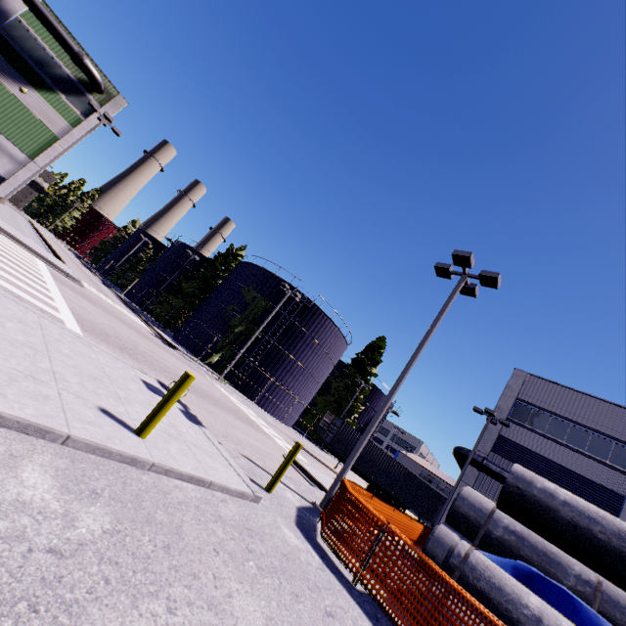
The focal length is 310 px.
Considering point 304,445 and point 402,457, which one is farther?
point 402,457

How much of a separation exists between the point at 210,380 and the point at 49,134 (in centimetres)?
2594

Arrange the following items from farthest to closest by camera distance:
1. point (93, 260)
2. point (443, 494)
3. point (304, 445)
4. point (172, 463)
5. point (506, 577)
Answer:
point (93, 260) > point (443, 494) > point (304, 445) > point (506, 577) > point (172, 463)

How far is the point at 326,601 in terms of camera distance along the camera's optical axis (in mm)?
4664

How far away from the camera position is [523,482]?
6.47 m

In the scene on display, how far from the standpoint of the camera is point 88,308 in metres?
14.7

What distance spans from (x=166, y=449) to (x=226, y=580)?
7.84 ft

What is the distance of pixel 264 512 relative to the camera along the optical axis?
6.22 meters

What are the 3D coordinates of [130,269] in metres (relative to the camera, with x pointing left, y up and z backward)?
(34.80, 8.30, -59.72)

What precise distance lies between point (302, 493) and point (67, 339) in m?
7.93

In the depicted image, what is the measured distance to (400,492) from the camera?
2597cm

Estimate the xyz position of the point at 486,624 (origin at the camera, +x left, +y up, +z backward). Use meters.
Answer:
(-2.68, -4.81, -4.84)

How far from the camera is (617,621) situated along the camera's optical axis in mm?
9070

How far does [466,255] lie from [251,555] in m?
10.9

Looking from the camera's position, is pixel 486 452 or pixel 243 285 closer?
pixel 486 452

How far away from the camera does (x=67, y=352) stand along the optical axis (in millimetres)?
6195

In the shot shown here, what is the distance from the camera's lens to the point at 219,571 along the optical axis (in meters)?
3.55

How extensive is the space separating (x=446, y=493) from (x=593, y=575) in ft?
202

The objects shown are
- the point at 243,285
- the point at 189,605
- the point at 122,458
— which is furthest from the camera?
the point at 243,285

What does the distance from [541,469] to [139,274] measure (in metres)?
63.9

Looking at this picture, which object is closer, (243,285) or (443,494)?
(243,285)

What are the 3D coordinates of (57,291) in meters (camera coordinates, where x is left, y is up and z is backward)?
(10.62, 0.87, -12.99)

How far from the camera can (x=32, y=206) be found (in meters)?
77.7
